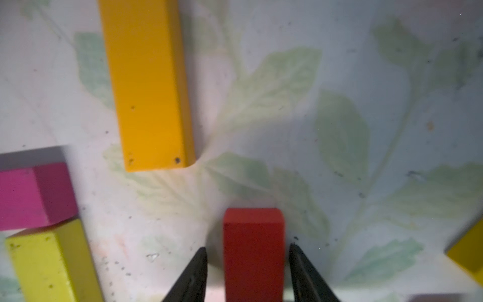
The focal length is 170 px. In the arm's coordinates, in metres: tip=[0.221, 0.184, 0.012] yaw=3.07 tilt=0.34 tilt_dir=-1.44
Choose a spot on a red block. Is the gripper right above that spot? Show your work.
Red block: pixel (253, 251)
Spot straight below the gripper: (250, 251)
Gap right in the image ≈ 0.002 m
Gap up in the image ≈ 0.009 m
Image right, in the arm's axes = (cos(yaw), sin(yaw)) = (cos(3.07), sin(3.07)) = (-0.997, 0.072)
Image up, in the arm's axes = (-sin(yaw), cos(yaw)) = (-0.072, -0.997)
Move = gap right × image right + gap up × image up = 0.002 × (-0.997, 0.072) + 0.009 × (-0.072, -0.997) = (-0.003, -0.009) m
Target = tip + move = (0.221, 0.184) + (-0.003, -0.009) = (0.218, 0.175) m
Length of the move = √((-0.003)² + (-0.009)²) = 0.009 m
Lined up (within 0.02 m)? 0.009 < 0.02, so yes
